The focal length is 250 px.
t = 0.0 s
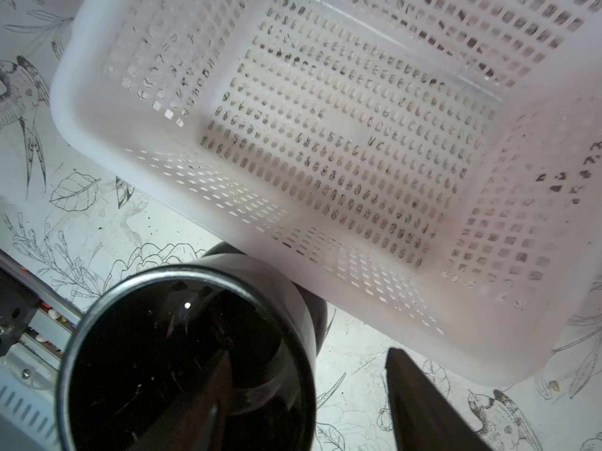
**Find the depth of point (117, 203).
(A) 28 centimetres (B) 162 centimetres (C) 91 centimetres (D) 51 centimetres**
A

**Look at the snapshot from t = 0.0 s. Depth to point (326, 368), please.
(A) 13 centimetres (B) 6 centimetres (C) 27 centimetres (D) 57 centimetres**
C

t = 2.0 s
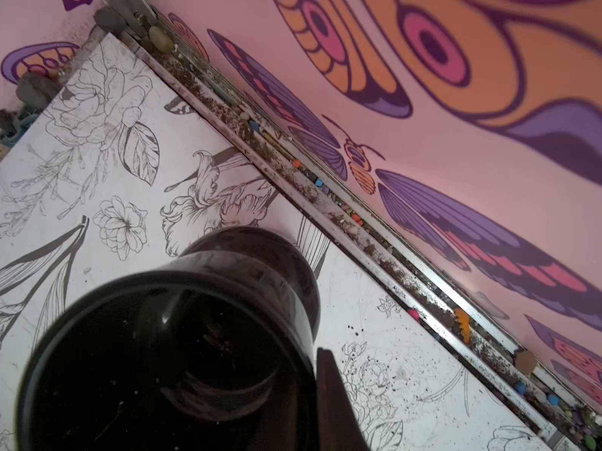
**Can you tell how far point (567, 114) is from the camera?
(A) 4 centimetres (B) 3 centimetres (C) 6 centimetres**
C

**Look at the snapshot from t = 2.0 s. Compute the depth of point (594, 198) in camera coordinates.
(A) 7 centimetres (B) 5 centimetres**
A

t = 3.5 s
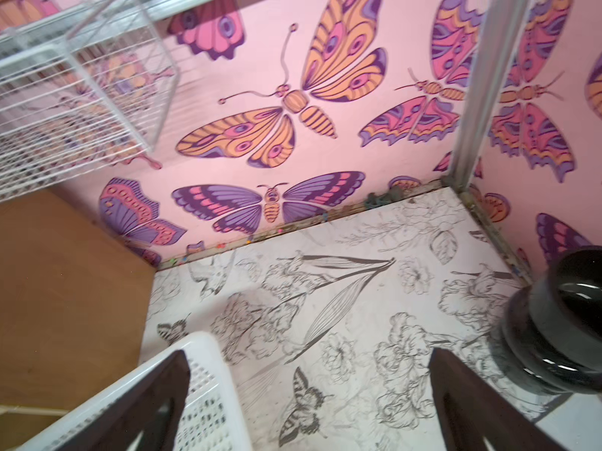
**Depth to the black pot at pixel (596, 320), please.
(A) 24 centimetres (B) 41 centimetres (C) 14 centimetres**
A

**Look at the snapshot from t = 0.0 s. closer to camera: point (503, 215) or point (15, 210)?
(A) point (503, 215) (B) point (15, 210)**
A

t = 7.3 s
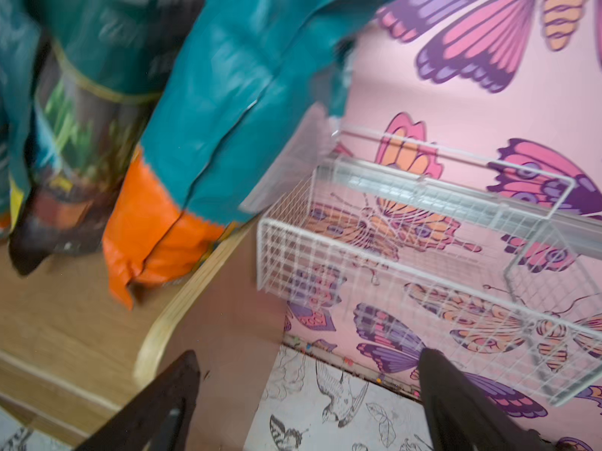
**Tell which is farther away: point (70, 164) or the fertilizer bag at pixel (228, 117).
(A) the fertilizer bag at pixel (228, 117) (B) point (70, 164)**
B

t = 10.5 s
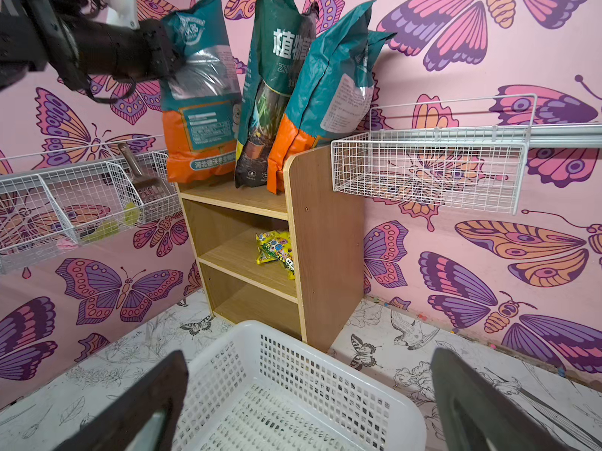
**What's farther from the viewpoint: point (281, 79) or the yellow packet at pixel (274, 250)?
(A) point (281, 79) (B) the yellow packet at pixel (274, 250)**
B

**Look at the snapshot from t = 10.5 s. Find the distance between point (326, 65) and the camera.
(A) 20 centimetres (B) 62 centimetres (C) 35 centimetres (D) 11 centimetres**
C

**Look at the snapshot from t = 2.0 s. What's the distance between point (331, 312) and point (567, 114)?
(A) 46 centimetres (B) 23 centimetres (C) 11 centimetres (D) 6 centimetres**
B

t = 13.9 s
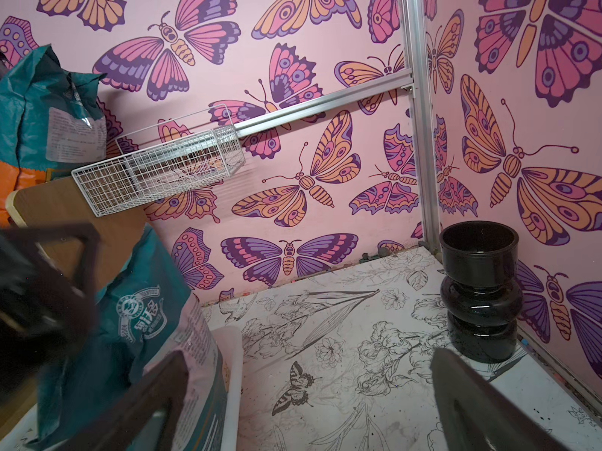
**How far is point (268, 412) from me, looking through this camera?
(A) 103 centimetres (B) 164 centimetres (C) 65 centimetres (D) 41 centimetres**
D

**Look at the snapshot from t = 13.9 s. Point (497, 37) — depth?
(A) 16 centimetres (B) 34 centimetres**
B

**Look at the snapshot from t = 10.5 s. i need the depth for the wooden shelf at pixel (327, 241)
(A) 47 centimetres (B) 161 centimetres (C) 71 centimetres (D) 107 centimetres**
A

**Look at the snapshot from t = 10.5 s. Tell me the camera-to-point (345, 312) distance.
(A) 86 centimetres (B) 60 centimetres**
B

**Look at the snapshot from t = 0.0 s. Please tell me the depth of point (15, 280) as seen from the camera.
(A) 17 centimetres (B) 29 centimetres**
B

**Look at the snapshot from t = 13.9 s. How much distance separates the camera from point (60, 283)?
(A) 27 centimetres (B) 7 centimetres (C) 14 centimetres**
C

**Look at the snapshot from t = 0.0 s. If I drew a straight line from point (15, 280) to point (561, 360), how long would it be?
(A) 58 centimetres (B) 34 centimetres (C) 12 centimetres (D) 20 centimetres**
A

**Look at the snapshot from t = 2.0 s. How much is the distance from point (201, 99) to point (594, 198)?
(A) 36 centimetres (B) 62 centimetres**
A

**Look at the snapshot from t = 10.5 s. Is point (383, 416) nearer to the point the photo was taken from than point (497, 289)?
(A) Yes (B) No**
A

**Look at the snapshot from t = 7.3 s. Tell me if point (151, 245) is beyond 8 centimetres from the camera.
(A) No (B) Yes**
B

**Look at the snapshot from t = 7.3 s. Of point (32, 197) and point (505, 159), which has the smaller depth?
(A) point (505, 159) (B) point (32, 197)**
B

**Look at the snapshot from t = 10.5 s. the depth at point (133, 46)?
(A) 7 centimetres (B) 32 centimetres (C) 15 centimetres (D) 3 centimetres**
B

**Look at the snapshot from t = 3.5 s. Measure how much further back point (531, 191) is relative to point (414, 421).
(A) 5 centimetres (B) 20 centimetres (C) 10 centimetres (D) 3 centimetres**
A

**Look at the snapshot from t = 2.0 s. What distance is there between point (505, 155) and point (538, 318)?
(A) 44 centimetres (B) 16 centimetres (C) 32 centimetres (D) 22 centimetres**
B

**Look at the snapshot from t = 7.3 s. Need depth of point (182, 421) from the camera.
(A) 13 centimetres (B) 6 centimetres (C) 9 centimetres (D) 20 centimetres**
C

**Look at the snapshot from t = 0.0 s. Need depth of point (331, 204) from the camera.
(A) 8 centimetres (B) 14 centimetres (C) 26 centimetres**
C

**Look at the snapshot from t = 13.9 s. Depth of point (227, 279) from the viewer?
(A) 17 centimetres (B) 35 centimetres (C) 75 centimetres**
C

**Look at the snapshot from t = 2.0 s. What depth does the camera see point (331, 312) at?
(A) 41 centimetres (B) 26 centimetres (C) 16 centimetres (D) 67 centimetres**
B

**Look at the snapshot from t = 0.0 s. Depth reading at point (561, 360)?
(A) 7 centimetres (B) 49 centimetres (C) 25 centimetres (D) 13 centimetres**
C

